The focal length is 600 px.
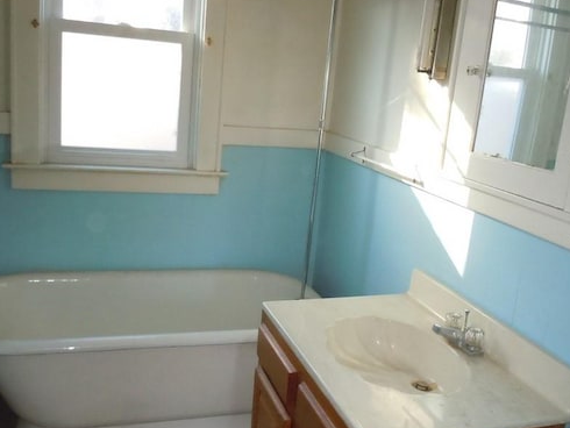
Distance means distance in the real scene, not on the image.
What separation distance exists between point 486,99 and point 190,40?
55.9 inches

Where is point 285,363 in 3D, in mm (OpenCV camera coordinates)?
(1, 409, 1641)

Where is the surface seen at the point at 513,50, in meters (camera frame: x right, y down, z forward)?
(0.61, -0.44, 1.62)

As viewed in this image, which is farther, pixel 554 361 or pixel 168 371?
pixel 168 371

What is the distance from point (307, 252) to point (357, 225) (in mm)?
244

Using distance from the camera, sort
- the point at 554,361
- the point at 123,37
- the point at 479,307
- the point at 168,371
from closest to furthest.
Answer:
the point at 554,361 < the point at 479,307 < the point at 168,371 < the point at 123,37

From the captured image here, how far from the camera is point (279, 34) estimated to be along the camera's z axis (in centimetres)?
272

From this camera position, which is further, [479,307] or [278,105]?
[278,105]

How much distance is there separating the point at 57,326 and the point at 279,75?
1.49 metres

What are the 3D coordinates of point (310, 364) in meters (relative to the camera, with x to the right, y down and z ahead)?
(0.06, 0.37, 1.48)

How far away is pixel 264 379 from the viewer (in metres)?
1.81

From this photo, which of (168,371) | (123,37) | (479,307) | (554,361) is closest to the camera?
(554,361)

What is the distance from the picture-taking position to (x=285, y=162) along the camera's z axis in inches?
113

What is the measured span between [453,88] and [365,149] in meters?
0.62

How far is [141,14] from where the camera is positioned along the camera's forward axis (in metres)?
2.57

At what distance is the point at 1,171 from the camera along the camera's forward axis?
2.48 m

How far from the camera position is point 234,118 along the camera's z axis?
2.74m

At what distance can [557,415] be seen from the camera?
1.37 metres

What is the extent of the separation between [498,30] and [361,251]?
1085 millimetres

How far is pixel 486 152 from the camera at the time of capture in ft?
5.63

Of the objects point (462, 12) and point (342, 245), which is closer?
point (462, 12)

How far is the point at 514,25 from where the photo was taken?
162 centimetres

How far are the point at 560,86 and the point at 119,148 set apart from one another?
1.85m
